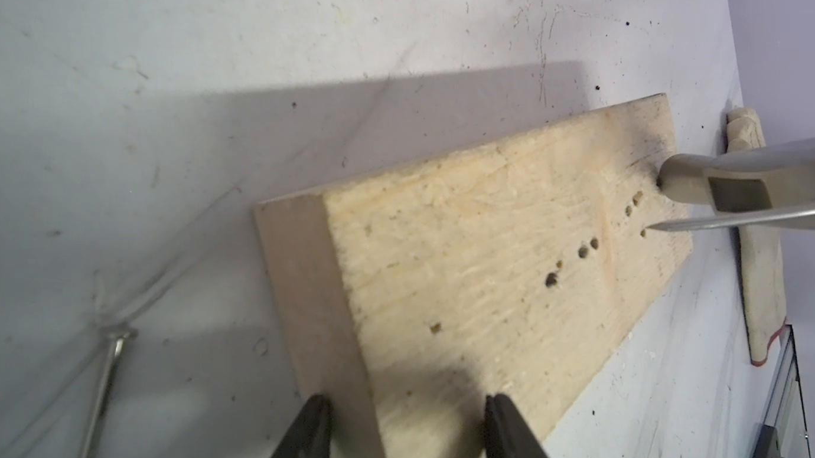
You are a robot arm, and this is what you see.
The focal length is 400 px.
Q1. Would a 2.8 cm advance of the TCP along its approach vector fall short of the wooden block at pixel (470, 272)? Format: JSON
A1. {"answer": false}

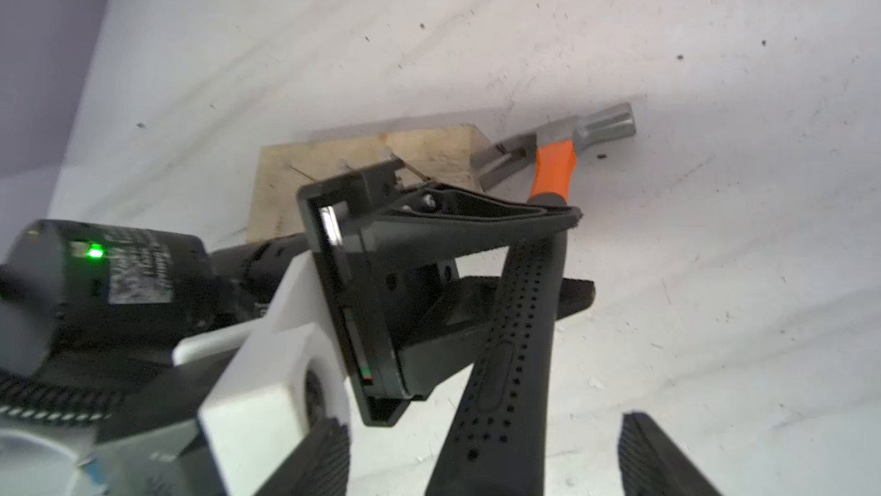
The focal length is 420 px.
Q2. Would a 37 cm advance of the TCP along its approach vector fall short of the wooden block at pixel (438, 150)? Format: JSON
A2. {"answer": false}

